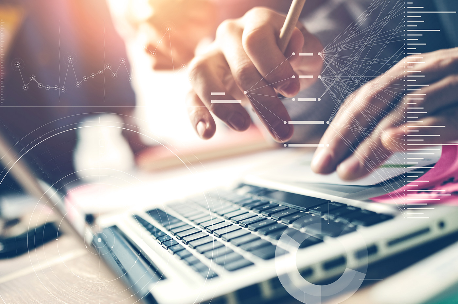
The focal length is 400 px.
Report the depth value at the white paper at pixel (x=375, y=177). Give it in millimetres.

About 350 millimetres from the camera.

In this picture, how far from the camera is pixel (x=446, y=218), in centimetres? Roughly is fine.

Around 31 centimetres.

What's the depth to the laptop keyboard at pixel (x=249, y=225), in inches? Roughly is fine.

Maybe 13 inches.

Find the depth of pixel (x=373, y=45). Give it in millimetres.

Looks like 350 millimetres.

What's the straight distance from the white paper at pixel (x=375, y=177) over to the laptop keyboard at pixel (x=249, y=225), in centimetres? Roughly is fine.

About 12 centimetres, straight-line.

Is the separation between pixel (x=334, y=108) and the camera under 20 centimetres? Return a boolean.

False

